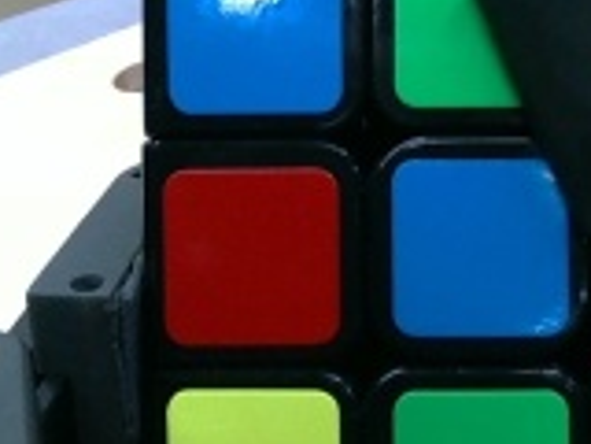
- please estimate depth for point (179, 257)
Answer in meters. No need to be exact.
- 0.07 m
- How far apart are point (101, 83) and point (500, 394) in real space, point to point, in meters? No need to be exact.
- 0.45 m
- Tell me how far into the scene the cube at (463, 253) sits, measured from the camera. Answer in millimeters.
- 70 mm
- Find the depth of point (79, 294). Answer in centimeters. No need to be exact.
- 7 cm
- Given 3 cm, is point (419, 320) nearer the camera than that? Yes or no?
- no
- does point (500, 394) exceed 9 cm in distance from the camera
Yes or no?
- no
